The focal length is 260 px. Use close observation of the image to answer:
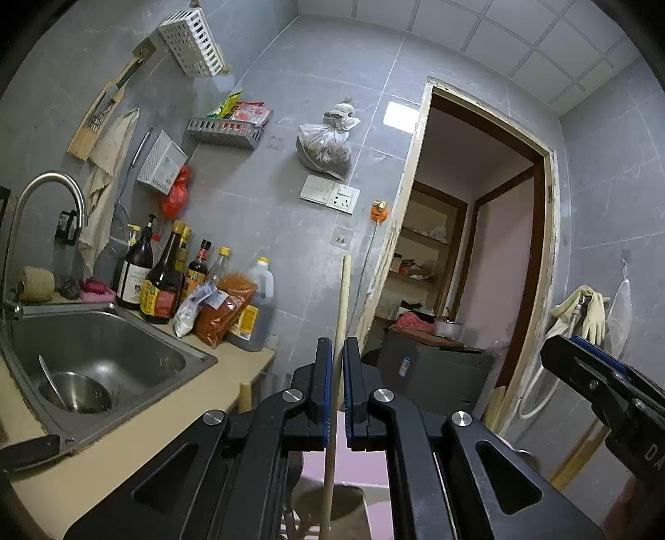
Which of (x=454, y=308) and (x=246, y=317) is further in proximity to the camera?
(x=454, y=308)

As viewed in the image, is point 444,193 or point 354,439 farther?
point 444,193

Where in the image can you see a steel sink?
(104, 344)

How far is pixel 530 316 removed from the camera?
82.7 centimetres

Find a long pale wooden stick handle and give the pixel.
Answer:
(341,303)

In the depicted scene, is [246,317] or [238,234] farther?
[238,234]

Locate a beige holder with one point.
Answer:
(332, 504)

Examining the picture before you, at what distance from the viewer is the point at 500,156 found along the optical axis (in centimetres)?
146.7

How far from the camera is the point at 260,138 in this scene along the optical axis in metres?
0.753

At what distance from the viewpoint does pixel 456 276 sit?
1.948 meters

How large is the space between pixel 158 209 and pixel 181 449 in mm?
859

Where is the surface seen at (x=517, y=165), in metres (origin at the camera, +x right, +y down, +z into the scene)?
(1.284, -0.801, 1.311)

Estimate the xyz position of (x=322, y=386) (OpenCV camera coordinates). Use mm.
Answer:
(-4, 37, 83)

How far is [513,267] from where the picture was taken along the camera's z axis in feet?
4.115

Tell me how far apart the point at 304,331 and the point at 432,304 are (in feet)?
5.252

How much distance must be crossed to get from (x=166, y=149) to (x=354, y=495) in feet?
2.669

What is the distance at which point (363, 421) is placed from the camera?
70 millimetres

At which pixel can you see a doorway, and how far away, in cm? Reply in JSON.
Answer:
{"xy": [478, 249], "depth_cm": 175.7}

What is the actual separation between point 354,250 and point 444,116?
1.407 m

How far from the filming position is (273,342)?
0.735 meters

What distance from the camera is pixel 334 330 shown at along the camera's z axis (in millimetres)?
746
